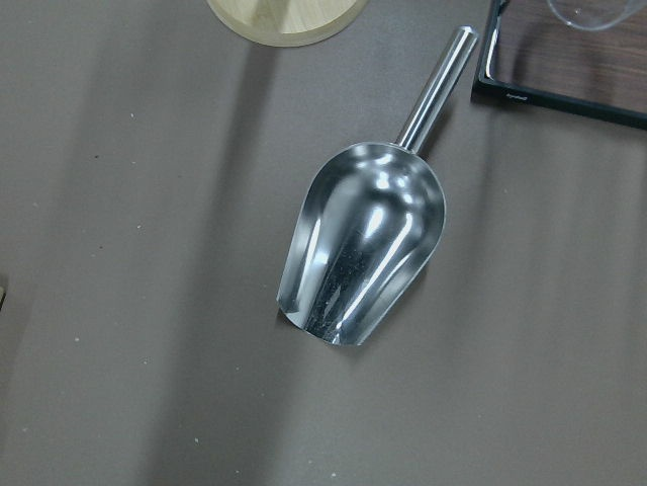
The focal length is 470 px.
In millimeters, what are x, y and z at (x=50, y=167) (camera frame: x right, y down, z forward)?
(-220, -59, 374)

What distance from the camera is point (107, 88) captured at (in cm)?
38.2

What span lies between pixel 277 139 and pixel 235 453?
240 millimetres

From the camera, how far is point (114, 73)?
383mm

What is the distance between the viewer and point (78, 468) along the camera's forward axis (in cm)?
34.3

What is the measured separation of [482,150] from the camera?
0.37 meters

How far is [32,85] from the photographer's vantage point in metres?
0.38

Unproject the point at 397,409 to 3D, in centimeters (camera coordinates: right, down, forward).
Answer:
(5.4, 12.4, 34.4)

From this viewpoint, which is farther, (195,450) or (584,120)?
(584,120)

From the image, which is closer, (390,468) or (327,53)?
(390,468)

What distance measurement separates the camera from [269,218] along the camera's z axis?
36.5cm

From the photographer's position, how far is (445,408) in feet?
1.13

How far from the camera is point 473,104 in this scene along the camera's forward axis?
37.3 centimetres

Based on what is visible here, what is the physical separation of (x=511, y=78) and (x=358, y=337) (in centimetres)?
23.3

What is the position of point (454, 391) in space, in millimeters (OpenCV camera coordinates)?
(96, 110, 345)

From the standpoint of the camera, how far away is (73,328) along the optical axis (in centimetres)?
35.7

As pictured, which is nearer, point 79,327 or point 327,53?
point 79,327

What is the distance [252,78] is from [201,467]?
302 mm

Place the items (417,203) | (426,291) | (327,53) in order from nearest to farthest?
(417,203)
(426,291)
(327,53)

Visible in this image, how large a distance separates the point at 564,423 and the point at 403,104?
0.27 metres

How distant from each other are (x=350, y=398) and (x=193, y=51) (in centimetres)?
30.3

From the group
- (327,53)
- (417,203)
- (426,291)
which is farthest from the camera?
(327,53)

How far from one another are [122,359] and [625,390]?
14.73 inches
